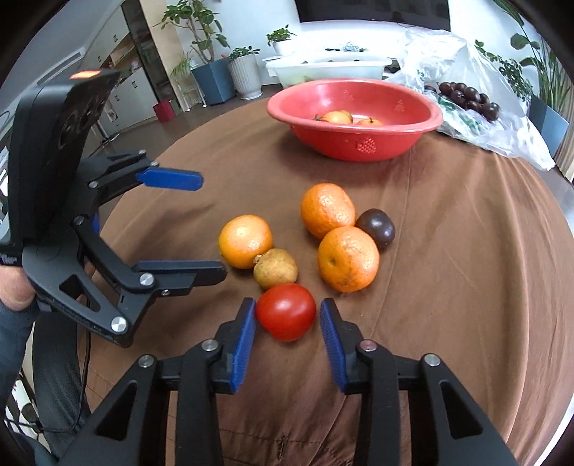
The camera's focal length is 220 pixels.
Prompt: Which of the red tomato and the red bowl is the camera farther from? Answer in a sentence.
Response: The red bowl is further away.

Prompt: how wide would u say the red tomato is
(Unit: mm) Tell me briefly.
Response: roughly 30 mm

